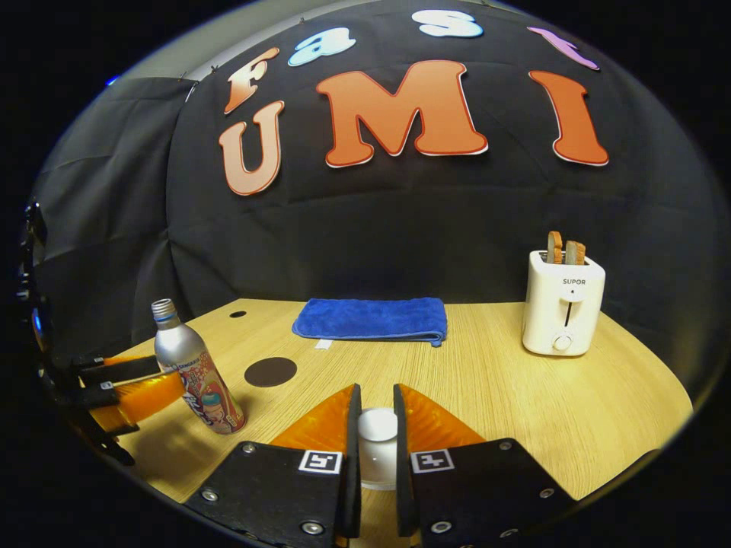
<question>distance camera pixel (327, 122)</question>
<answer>0.485 meters</answer>
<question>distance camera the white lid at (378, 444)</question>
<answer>0.090 meters</answer>
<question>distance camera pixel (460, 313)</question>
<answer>0.504 meters</answer>
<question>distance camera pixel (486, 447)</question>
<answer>0.058 meters</answer>
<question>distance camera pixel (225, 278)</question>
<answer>0.809 meters</answer>
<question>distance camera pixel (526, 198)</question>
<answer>0.399 meters</answer>
